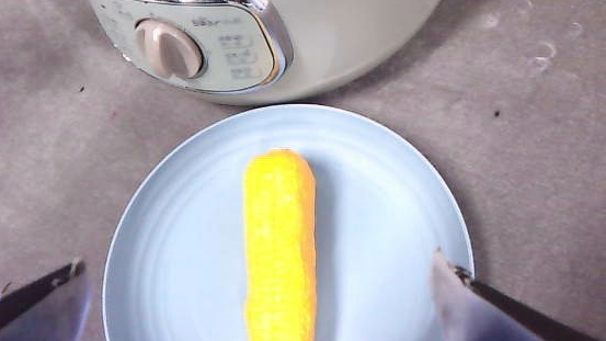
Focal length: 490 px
Prompt: Please check if the fingers are aligned to the plate seen at (388, 209) within 0.04 m.
Response: No.

Prompt: How far in the gripper's pointing direction does the corn seen at (278, 180) lie beyond the fingertips? Measure in metres.
Response: 0.129 m.

Prompt: Tell me whether the jaws would still fall short of the plate seen at (388, 209) once pushed 0.08 m along their axis.
Response: Yes.

